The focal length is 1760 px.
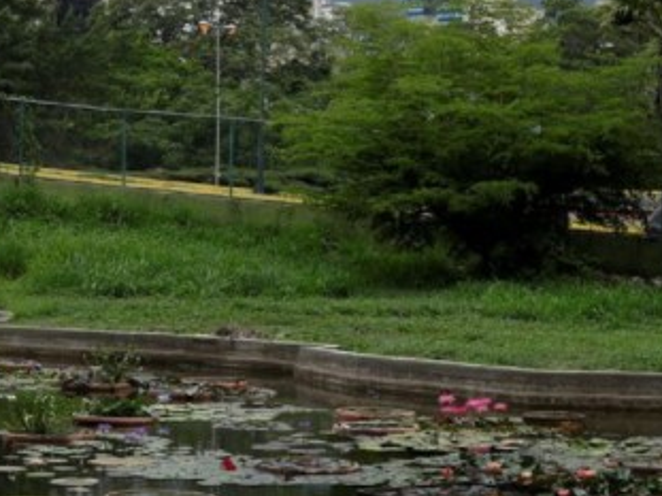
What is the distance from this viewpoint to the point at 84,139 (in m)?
36.2

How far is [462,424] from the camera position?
1364 cm

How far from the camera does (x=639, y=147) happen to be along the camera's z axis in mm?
29722

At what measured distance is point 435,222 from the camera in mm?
29519

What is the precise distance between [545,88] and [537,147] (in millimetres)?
1589

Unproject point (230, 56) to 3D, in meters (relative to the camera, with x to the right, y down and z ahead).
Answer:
(-3.52, -6.75, 61.78)

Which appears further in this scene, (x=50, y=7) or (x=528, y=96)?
(x=50, y=7)

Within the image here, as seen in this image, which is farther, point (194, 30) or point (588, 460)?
point (194, 30)

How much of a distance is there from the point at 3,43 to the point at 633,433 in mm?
37076

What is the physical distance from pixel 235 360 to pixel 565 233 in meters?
11.9

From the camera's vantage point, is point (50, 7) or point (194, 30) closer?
point (50, 7)

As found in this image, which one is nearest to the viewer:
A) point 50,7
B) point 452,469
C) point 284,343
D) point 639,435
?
point 452,469

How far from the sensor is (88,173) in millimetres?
35661

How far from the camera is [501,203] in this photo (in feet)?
93.2

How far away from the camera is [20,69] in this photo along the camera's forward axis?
4793cm

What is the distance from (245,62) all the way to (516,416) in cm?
4830

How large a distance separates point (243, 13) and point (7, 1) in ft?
61.0

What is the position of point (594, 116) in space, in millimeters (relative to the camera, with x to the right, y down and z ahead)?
(4215, -2127, 28840)

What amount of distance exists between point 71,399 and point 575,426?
4212 mm

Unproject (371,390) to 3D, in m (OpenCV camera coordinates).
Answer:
(0.37, 1.34, 16.65)

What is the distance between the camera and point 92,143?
119 feet

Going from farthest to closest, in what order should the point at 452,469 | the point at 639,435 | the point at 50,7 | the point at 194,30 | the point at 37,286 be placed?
the point at 194,30, the point at 50,7, the point at 37,286, the point at 639,435, the point at 452,469

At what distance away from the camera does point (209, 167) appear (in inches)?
1411
